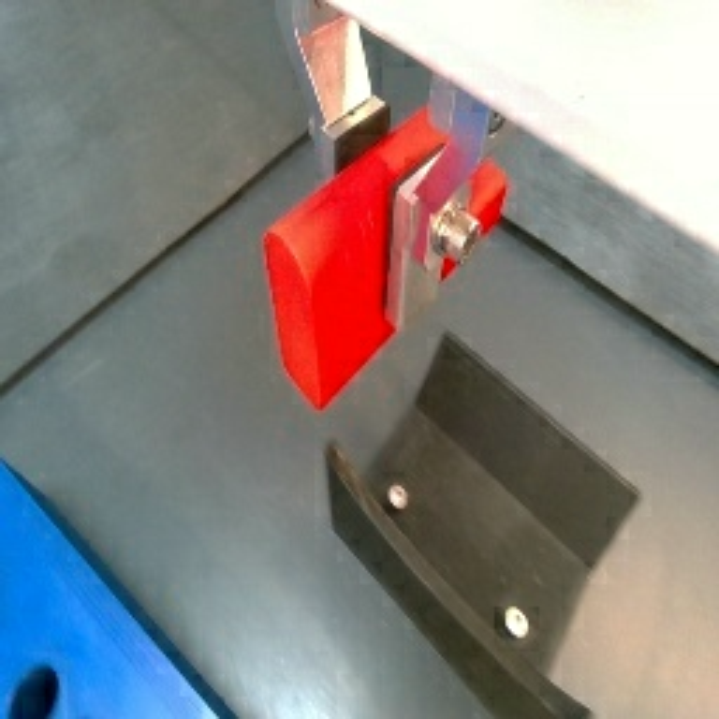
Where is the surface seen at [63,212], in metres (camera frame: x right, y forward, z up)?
(-0.199, 0.301, 0.078)

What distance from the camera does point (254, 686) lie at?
217mm

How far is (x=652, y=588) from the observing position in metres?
0.23

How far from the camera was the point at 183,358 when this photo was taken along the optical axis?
303mm

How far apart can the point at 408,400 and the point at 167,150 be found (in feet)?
0.76

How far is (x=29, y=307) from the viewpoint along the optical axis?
11.54 inches

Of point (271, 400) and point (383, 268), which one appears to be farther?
point (271, 400)

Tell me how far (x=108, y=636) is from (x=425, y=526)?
157 millimetres

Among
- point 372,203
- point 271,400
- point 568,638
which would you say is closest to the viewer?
point 372,203

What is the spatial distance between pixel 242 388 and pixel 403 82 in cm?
24.6

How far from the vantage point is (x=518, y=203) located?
341mm

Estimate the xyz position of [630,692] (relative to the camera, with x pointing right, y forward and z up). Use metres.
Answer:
(0.137, 0.214, -0.121)

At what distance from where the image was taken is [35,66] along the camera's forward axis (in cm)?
28.8

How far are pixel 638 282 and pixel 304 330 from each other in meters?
0.28

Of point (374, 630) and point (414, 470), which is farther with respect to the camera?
point (414, 470)

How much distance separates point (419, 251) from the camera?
0.12 m

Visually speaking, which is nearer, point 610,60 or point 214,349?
point 610,60

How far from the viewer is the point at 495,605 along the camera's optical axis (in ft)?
0.74

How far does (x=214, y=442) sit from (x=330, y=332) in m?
0.17

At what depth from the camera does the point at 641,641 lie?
223 mm

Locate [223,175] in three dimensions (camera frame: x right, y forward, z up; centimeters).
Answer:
(-10.5, 36.0, 11.5)

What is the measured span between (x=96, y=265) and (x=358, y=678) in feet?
0.89

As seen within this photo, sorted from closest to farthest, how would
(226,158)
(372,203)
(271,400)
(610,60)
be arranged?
(610,60) < (372,203) < (271,400) < (226,158)
